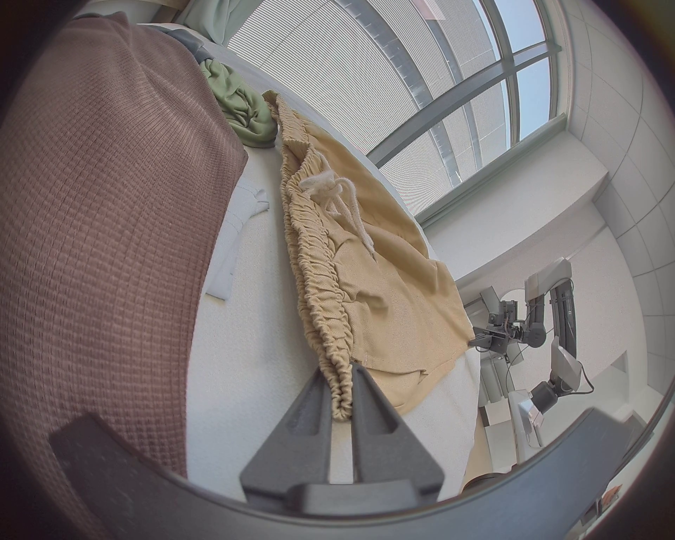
[request] Of point (435, 216) and point (410, 184), which has the smaller depth?
[reply] Point (410, 184)
[request] How far does point (439, 203) lie from the point of view of this shot in metres? Round it.
[reply] 1.8 m
[request] Give me the depth of point (404, 187). Use metres. Round it.
[reply] 1.7 m
[request] Distance of point (482, 224) from the lens in metres? Round it.
[reply] 1.6 m
[request] More than 0.1 m between the camera and point (212, 265)?
[reply] Nope
